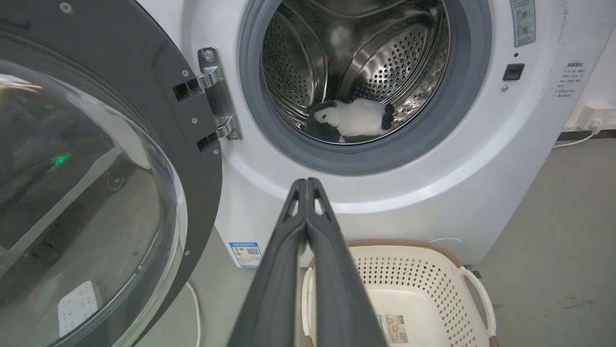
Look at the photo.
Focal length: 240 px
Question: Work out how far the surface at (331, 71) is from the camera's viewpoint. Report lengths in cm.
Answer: 67.4

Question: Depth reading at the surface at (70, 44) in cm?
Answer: 19.0

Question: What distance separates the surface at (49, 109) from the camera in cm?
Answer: 20.0

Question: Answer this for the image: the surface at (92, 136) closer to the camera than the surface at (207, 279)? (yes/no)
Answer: yes

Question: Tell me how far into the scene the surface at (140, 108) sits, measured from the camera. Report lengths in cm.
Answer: 25.0

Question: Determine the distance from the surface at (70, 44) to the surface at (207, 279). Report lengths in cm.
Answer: 61.2

